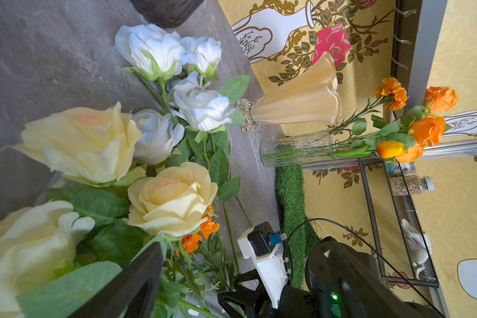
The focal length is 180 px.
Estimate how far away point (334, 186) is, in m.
0.895
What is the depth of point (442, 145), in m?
0.735
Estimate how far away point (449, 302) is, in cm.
54.8
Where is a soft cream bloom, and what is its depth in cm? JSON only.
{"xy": [83, 141], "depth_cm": 12.2}
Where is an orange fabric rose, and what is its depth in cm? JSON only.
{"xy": [390, 149], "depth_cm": 37.0}
